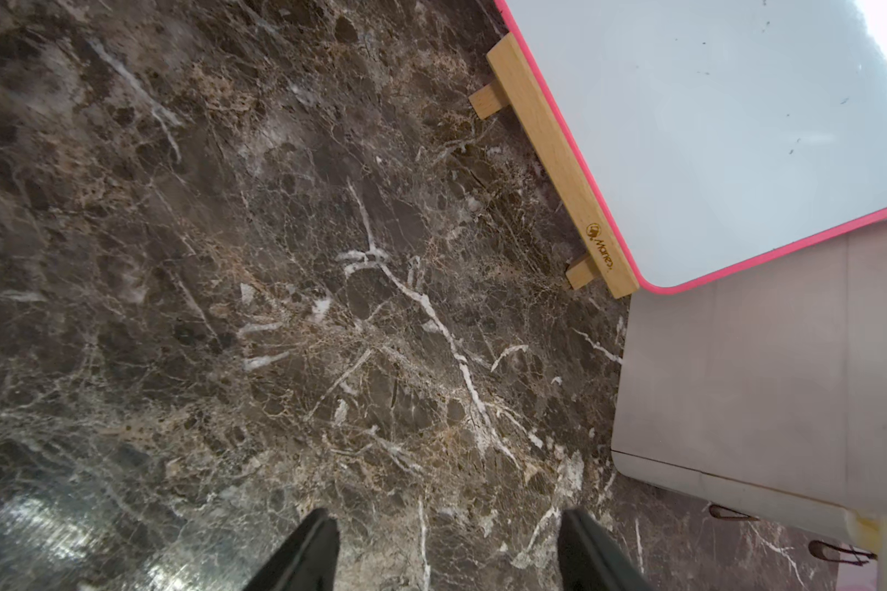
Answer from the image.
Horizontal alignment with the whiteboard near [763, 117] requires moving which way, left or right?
right

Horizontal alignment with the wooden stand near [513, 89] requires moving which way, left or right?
right

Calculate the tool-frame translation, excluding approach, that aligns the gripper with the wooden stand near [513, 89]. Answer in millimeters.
44 mm to the right, 105 mm up

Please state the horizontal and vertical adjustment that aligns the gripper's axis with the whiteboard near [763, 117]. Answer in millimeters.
189 mm to the right, 89 mm up

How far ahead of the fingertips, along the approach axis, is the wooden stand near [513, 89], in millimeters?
222 mm

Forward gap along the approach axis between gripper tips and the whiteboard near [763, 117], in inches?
7.3 in

